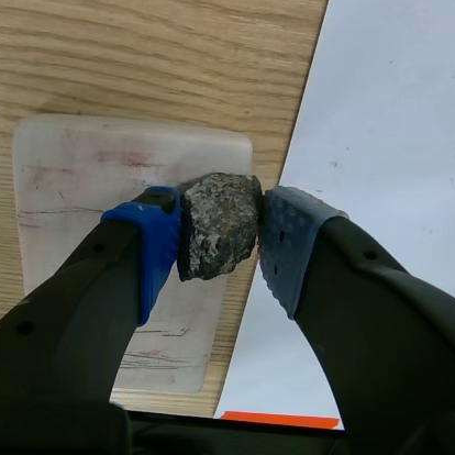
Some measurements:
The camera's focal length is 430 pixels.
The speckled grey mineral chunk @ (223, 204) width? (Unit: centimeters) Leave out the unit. 2.2
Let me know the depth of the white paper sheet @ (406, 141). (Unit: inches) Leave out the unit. 4.5
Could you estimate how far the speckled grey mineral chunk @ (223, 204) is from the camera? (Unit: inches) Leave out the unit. 4.8
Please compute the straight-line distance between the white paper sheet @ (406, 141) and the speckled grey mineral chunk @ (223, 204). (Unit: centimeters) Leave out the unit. 5.1
